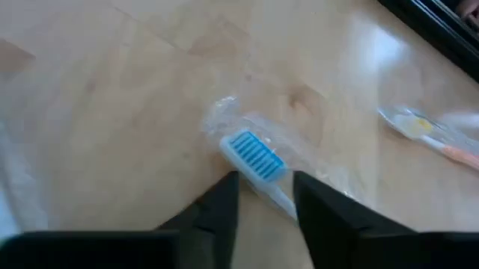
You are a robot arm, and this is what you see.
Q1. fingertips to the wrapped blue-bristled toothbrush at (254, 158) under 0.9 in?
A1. Yes

